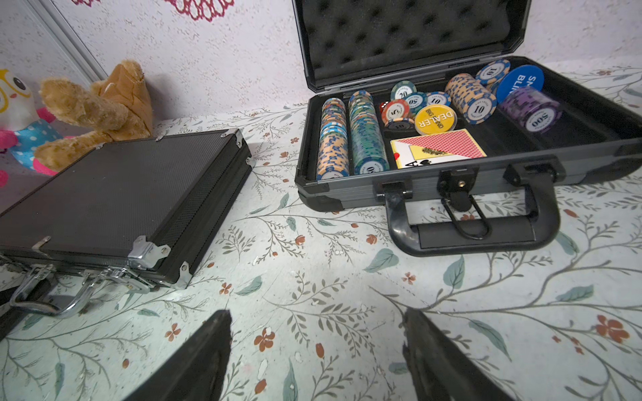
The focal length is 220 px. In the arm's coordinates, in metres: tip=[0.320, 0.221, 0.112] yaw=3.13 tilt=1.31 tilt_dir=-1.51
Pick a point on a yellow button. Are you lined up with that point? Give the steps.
Yellow button: at (435, 119)
Going straight down, the gripper lands at: (353, 380)
Error right in the picture ≈ 0.141 m
Error up in the picture ≈ 0.251 m
Picture right, in the arm's axes = (cos(yaw), sin(yaw)) = (cos(3.13), sin(3.13)) = (-1.000, 0.012)
Picture up, in the arm's axes = (-sin(yaw), cos(yaw)) = (-0.012, -1.000)
Move = error right × picture right + error up × picture up = 0.141 × (-1.000, 0.012) + 0.251 × (-0.012, -1.000) = (-0.144, -0.249) m
New position = tip + move = (0.320, 0.221) + (-0.144, -0.249) = (0.176, -0.028) m
Distance to move = √((-0.144)² + (-0.249)²) = 0.288 m
Lined up (within 0.02 m)? 0.288 ≥ 0.02, so no
